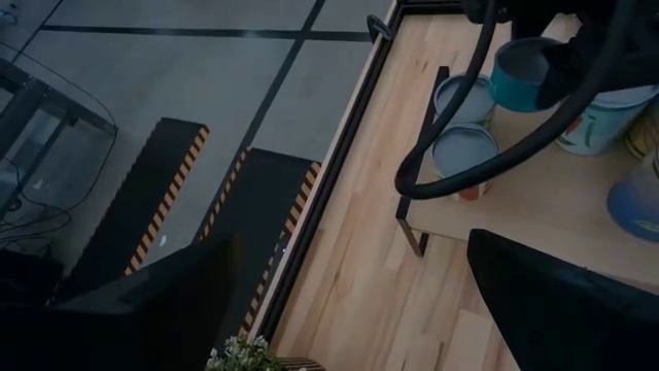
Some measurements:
In the end effector's frame, what is the left/right and up/down move toward the silver-topped can near (x=475, y=112)? -> Right by 137 mm and up by 12 mm.
What's the along-axis gap between the gripper tips and the silver-topped can near (x=475, y=112)? -> 253 mm.
